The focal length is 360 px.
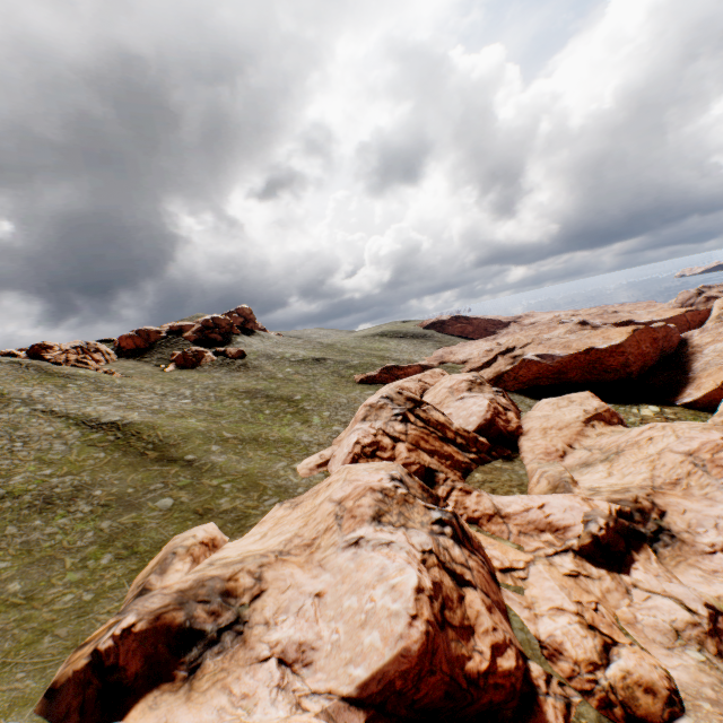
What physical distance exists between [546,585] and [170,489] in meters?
27.8

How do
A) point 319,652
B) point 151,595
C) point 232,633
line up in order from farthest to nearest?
1. point 151,595
2. point 232,633
3. point 319,652

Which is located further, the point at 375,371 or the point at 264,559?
the point at 375,371

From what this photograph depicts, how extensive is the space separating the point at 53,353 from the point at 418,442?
59.8m

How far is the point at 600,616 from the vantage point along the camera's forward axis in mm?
19578

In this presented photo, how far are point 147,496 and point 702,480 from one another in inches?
1660

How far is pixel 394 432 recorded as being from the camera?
3403 centimetres

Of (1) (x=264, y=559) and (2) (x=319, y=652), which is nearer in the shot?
(2) (x=319, y=652)

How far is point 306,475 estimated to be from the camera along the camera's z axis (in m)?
33.6

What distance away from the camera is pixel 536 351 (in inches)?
2416

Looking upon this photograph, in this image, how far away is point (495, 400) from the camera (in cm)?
4459

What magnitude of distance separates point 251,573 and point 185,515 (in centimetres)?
1084

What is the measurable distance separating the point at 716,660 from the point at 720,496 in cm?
1245

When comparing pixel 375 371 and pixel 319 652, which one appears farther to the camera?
pixel 375 371

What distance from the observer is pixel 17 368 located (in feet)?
157

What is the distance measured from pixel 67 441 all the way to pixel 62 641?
73.7 ft

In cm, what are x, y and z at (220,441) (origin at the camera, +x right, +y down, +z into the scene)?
(-1474, 834, 3788)

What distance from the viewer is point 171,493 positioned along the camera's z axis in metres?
29.0

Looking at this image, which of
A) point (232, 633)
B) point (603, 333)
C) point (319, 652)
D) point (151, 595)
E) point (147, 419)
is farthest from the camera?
point (603, 333)

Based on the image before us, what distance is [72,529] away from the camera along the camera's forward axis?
80.2 feet

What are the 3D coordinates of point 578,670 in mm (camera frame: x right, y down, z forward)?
(10104, 14356, 16797)

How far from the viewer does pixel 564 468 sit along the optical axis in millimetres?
32469

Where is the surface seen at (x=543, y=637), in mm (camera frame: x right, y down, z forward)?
(9400, 14231, 18625)
